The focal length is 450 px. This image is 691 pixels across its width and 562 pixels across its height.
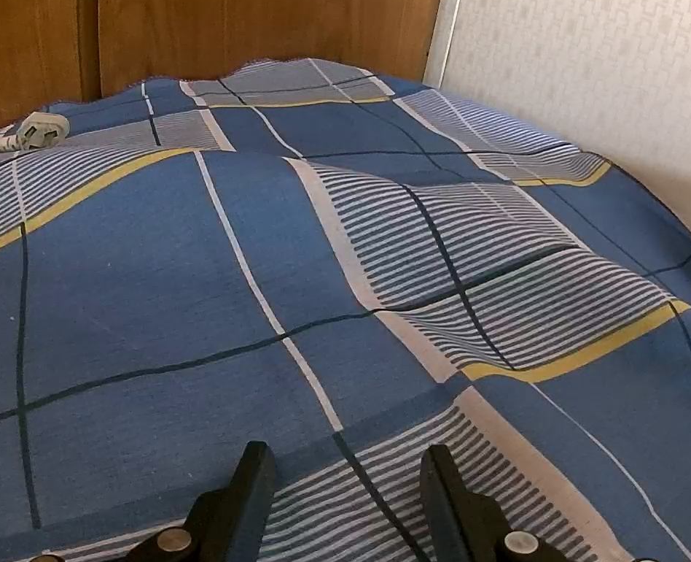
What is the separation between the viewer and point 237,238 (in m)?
0.179

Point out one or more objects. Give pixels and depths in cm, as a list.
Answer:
- bedsheet (138, 302): 15.5 cm

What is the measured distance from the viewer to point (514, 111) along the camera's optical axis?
0.428m

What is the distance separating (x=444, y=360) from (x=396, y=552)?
0.214 feet

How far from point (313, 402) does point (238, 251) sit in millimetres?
75

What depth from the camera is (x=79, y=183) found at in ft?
0.589

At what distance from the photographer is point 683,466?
0.120 m

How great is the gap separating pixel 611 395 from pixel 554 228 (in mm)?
132

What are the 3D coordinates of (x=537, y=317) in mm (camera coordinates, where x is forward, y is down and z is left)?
(169, 13, -78)

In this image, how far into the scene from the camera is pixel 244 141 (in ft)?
0.910

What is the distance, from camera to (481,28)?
0.433m

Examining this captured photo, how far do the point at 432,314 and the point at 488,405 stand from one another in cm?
5.6

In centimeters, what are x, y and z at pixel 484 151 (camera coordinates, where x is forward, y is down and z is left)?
(33.0, -10.4, -10.8)

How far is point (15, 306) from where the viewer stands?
5.66 inches

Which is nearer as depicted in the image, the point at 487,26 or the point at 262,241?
the point at 262,241

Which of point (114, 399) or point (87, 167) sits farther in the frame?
point (87, 167)

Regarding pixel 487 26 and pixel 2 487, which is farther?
pixel 487 26

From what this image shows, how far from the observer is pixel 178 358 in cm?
13.8
